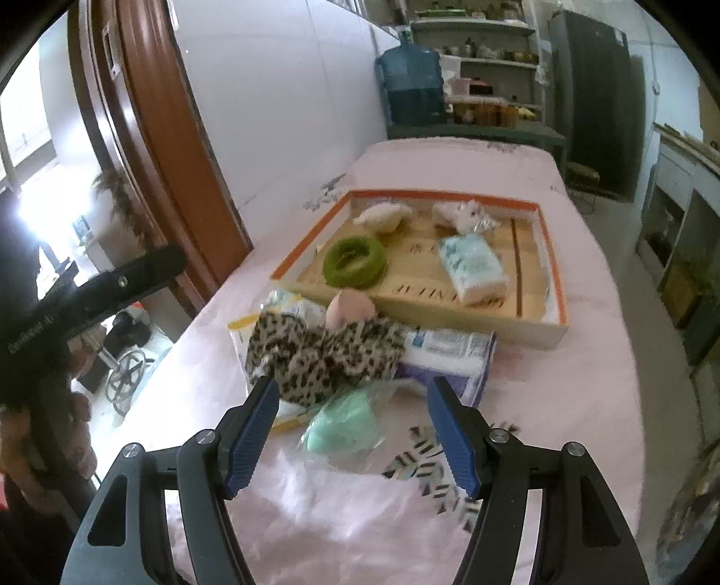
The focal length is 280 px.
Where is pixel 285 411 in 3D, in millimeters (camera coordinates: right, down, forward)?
(-55, 81, 204)

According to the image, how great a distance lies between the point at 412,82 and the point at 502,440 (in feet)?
4.310

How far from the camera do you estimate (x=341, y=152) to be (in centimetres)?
68.3

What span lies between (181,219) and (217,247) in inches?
2.88

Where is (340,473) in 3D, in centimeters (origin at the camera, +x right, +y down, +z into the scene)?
(-1.1, 11.8, 17.2)

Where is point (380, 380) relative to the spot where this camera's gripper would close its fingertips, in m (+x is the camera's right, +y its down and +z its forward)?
(0.016, 0.013, 0.055)

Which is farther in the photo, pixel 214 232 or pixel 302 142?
pixel 302 142

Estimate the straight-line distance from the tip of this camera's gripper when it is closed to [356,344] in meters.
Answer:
0.060

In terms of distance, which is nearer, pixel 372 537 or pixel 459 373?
pixel 372 537

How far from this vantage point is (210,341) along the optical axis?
290 mm

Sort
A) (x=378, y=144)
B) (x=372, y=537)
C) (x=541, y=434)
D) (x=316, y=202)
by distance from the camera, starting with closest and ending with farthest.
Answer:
(x=372, y=537) → (x=541, y=434) → (x=316, y=202) → (x=378, y=144)

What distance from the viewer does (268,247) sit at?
0.416m

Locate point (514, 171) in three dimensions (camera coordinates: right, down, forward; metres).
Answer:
(0.347, -0.298, 0.482)

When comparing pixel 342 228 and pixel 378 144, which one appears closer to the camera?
pixel 342 228

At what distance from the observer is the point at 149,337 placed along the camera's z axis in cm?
108.4

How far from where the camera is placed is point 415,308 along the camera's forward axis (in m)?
0.235

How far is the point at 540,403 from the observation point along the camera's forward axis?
0.174 m

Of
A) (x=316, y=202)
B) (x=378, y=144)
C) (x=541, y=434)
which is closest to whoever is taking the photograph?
(x=541, y=434)

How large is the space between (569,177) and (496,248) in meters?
1.833

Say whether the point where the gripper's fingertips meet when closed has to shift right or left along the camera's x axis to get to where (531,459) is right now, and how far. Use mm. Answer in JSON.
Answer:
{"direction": "right", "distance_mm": 53}

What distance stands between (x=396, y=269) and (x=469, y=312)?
0.380 ft

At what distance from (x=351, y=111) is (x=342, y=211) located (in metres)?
0.543

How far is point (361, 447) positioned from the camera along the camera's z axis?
0.169 m

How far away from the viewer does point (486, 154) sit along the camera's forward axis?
55.9cm

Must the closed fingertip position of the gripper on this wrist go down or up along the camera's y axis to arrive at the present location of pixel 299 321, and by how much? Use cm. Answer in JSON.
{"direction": "up", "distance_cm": 2.6}

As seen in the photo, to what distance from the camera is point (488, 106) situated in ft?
2.746

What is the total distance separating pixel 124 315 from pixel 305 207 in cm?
132.8
